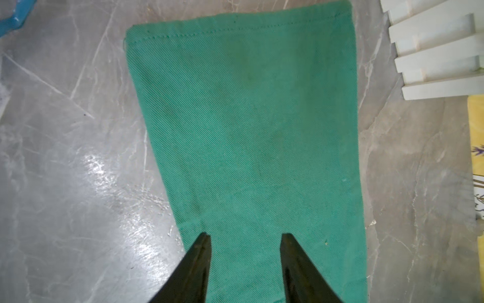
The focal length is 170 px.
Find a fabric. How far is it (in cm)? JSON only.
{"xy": [246, 82], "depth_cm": 17.0}
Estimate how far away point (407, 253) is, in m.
0.27
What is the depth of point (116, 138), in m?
0.15
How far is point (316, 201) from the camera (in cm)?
21.3
